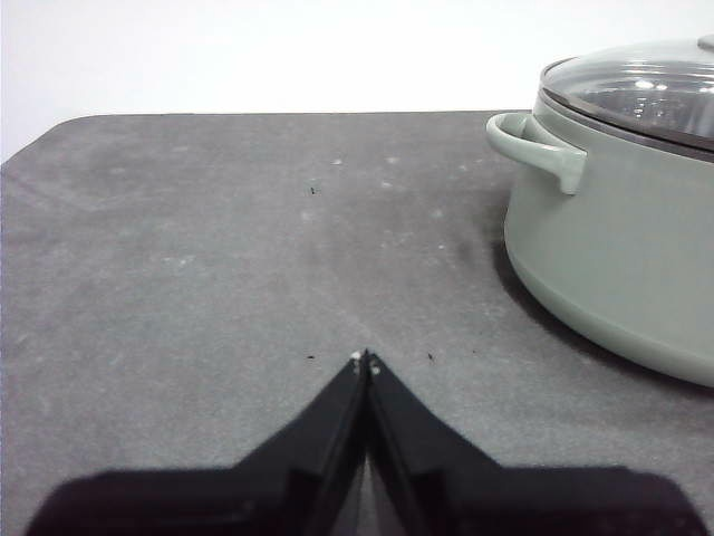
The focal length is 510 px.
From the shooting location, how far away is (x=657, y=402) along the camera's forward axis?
281mm

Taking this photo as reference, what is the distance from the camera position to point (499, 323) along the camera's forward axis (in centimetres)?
33.9

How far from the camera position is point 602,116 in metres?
0.258

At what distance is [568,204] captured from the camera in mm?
283

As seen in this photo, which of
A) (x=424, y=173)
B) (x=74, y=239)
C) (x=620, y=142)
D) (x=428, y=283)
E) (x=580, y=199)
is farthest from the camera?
(x=424, y=173)

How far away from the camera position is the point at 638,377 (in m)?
0.298

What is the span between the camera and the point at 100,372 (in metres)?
0.297

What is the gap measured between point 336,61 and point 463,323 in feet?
1.680

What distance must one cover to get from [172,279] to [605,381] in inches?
11.80

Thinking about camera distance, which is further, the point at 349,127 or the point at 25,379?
the point at 349,127

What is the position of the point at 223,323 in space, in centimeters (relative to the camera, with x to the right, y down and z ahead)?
(-9.4, 3.6, 33.5)

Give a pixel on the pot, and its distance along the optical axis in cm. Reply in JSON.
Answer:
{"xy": [625, 247], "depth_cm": 26.1}

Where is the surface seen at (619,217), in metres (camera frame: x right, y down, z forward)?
(0.129, -0.026, 0.259)

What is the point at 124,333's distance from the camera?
32.6 centimetres

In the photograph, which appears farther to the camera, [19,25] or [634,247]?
[19,25]

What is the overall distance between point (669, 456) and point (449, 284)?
0.569 feet

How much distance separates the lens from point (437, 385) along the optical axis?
0.290 metres

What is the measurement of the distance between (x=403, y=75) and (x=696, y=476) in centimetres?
63.2
